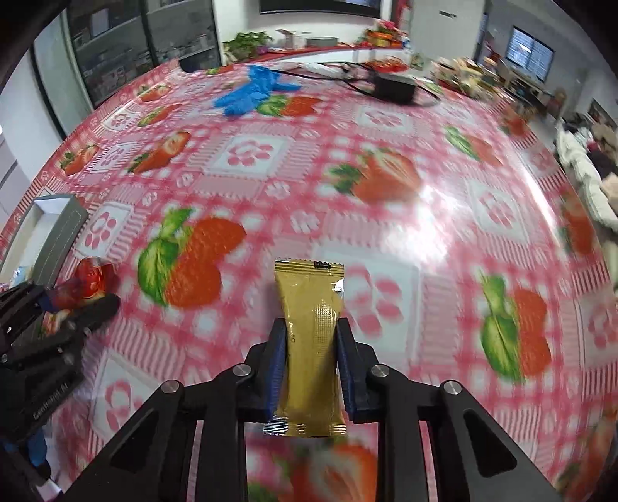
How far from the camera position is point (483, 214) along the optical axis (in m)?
0.172

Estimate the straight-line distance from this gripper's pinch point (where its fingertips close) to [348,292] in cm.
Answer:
2.9

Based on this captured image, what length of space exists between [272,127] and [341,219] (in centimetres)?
15.3

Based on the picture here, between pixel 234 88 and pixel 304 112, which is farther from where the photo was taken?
pixel 234 88

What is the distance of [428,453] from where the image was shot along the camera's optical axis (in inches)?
3.44

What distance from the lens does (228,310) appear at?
13.3 cm

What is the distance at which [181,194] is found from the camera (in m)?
0.183

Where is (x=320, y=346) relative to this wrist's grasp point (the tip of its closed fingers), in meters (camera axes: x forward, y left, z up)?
(-0.020, -0.003, -0.003)

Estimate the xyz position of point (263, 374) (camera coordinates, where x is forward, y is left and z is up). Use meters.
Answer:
(0.075, 0.017, -0.038)

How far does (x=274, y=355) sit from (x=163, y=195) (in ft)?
0.610

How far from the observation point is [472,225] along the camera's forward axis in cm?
16.5

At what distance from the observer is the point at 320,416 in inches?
3.76

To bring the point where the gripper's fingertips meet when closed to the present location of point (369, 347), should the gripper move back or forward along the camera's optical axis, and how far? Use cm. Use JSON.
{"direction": "back", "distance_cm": 3.5}

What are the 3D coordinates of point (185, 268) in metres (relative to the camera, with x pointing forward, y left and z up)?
(0.146, 0.086, -0.004)

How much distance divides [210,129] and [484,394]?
1.197ft

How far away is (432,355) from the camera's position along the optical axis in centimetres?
11.8

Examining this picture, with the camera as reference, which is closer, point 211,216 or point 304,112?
point 211,216

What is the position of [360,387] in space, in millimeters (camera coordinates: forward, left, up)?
(72, -17, -42)

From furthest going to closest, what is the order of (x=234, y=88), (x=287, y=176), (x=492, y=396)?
1. (x=234, y=88)
2. (x=287, y=176)
3. (x=492, y=396)

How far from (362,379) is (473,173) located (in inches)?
9.58

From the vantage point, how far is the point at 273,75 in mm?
295

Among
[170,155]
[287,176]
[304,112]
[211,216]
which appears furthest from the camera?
[304,112]

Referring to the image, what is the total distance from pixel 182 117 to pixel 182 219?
0.770 feet

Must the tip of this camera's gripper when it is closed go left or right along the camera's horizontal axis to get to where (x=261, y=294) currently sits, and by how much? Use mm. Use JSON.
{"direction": "left", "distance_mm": 31}

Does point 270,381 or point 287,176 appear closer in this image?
point 270,381

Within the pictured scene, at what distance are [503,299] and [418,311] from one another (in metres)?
0.076

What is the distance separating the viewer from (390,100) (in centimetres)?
28.3
